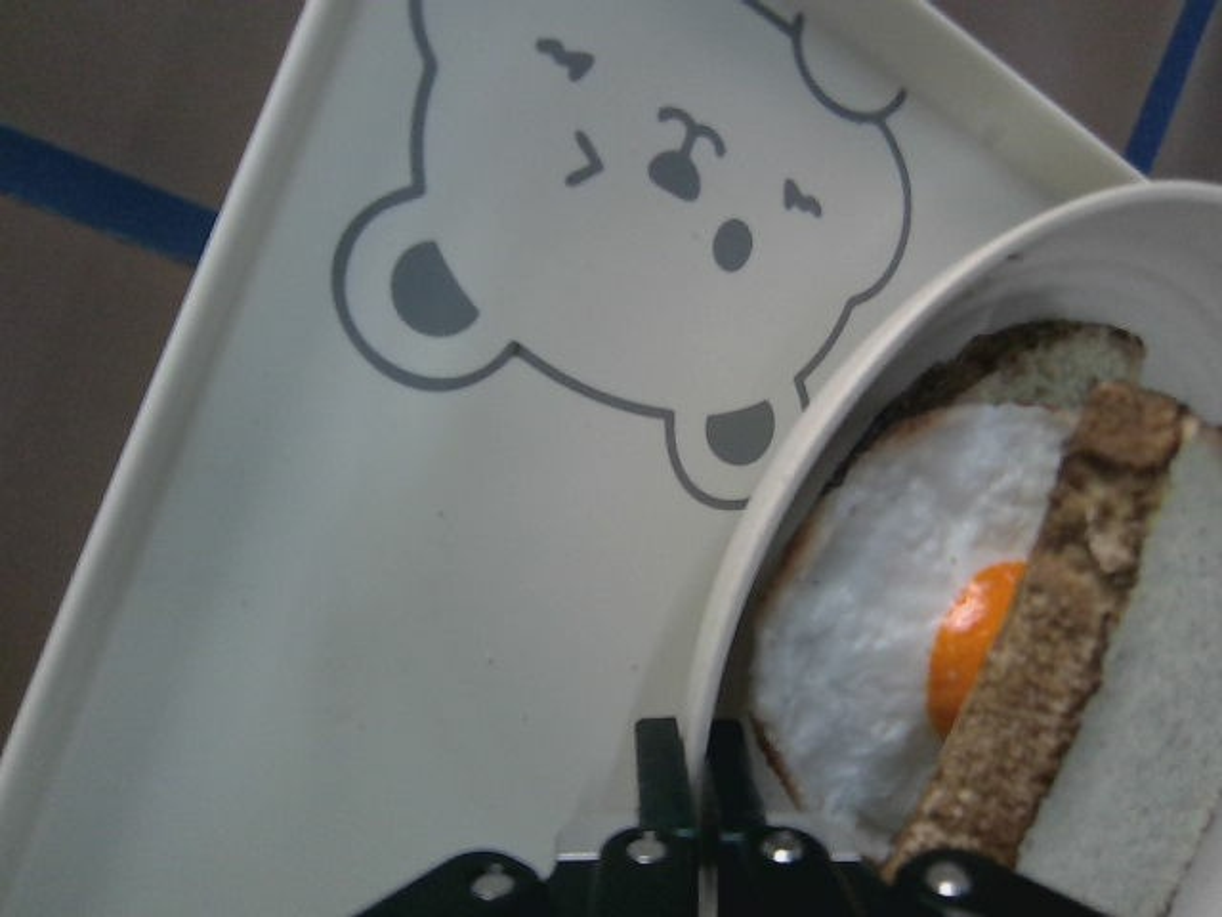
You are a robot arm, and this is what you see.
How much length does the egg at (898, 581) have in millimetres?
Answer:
82 millimeters
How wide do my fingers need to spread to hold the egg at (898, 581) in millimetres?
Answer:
41 millimeters
